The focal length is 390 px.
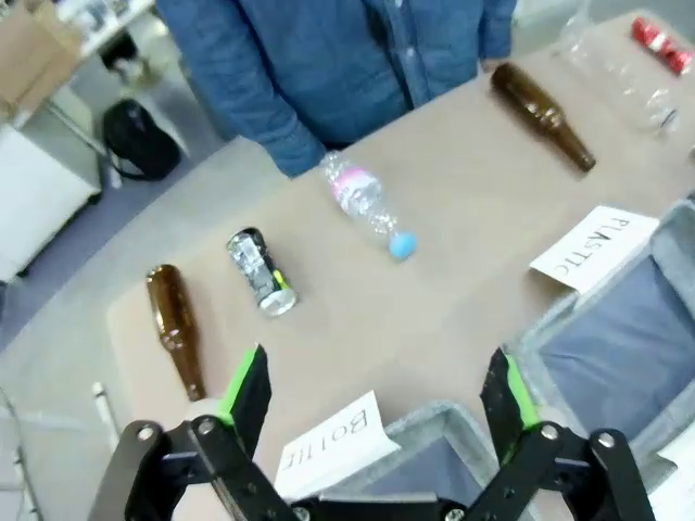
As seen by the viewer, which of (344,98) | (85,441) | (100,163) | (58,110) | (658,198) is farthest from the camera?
(100,163)

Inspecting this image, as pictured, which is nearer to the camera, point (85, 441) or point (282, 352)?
point (282, 352)

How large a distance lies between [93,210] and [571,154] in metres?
2.502

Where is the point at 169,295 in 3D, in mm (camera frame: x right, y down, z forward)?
(-247, 41, 509)

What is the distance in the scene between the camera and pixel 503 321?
43.3 cm

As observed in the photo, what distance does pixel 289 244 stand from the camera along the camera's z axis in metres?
0.536

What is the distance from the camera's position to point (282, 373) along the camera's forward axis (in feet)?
1.562

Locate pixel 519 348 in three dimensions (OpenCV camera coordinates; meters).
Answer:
(0.155, 0.075, 0.328)

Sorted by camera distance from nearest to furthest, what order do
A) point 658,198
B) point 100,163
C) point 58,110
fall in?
point 658,198
point 58,110
point 100,163

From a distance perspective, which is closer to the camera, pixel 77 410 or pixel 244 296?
pixel 244 296

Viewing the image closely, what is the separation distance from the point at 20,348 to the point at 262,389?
278.3 cm

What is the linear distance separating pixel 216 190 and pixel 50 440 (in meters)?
1.709

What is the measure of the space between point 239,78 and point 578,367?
22.19 inches

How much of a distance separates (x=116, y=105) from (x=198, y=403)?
6.294ft

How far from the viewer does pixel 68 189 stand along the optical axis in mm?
1868

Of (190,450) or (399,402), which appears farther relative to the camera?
(399,402)

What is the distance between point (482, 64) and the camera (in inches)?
24.28

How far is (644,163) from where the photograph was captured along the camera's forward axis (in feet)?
1.462

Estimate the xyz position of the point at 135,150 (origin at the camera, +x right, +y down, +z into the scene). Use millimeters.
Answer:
(-1134, -619, 1831)

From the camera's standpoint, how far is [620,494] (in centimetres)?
6.4

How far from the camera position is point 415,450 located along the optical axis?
1.331 ft

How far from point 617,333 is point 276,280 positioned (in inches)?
16.51

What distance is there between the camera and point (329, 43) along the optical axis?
47.6 centimetres
